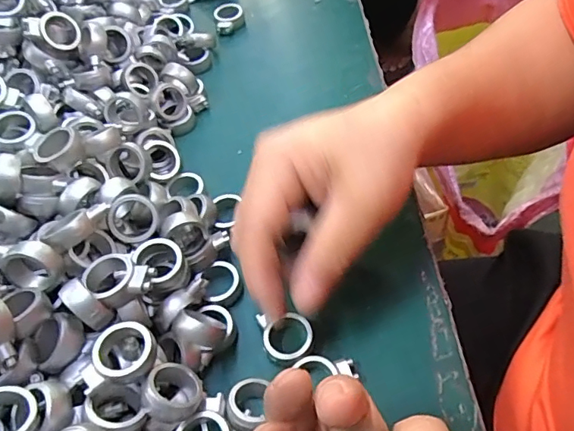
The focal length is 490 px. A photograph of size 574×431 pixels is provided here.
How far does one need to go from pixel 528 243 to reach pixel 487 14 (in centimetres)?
39.7

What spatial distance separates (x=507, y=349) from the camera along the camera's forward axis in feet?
1.089

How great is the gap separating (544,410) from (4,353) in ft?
0.934

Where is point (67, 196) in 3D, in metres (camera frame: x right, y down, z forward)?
(-0.117, -0.010, 0.271)

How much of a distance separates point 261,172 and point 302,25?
25.0 cm

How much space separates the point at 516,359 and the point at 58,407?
27.6 centimetres

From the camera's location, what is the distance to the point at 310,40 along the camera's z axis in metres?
0.413

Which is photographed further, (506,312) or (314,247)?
(506,312)

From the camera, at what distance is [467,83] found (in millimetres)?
259

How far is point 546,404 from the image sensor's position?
0.279m

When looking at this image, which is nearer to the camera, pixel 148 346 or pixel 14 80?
pixel 148 346

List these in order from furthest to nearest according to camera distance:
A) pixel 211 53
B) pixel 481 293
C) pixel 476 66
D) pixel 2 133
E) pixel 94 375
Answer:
pixel 211 53, pixel 481 293, pixel 2 133, pixel 476 66, pixel 94 375

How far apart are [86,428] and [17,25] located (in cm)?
27.9

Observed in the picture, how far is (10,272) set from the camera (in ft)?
0.790

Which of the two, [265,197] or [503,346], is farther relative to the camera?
[503,346]

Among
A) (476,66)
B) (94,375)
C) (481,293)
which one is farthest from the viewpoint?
(481,293)

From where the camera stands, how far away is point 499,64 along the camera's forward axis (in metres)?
0.272

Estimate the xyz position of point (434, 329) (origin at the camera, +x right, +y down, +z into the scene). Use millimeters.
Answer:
(78, 60, 253)

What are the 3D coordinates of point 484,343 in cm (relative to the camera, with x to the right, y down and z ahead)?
(14.1, 9.1, 34.0)

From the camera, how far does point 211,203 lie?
0.988 ft

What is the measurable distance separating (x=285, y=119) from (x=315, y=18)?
0.404ft

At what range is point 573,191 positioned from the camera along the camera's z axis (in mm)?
218

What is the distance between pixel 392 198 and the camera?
0.222 m
